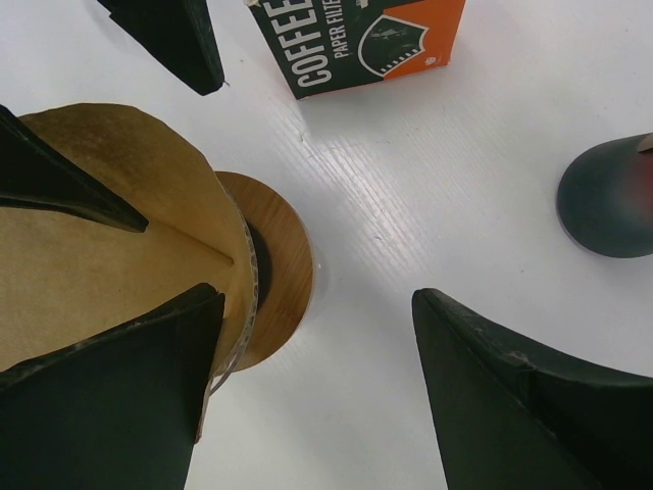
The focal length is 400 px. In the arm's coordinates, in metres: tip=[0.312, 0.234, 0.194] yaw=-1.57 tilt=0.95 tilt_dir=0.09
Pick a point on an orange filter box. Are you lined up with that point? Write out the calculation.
Orange filter box: pixel (330, 45)
Going straight down, the gripper lands at: (347, 280)
Offset right in the picture ≈ -0.009 m
Offset up in the picture ≈ 0.163 m
Picture right, in the arm's axes = (cos(yaw), sin(yaw)) = (cos(-1.57), sin(-1.57)) = (0.001, -1.000)
Picture up, in the arm's axes = (-sin(yaw), cos(yaw)) = (1.000, 0.001)
Move = offset right * picture right + offset up * picture up = -0.009 * (0.001, -1.000) + 0.163 * (1.000, 0.001) = (0.163, 0.009) m
Goal = tip + move = (0.312, 0.234) + (0.163, 0.009) = (0.475, 0.243) m
Length of the move = sqrt(0.163^2 + 0.009^2) = 0.163 m
Lined up (within 0.02 m)? 0.163 >= 0.02, so no
